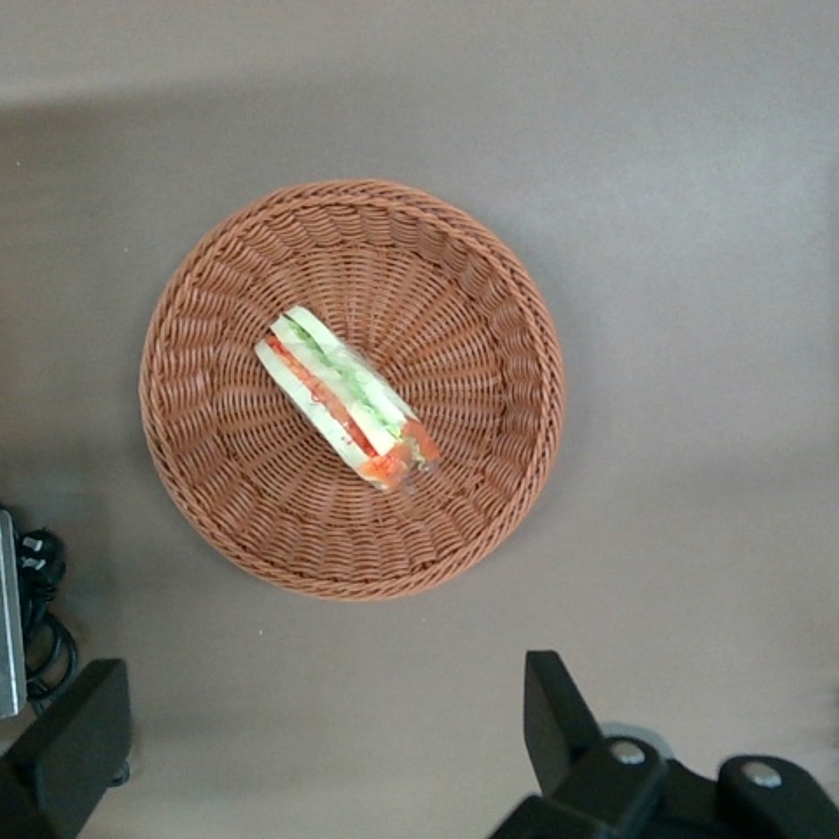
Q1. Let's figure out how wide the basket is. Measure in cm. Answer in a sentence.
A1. That'd be about 29.1cm.

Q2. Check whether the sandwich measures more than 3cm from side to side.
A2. yes

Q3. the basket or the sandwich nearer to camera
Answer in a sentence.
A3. It's the sandwich.

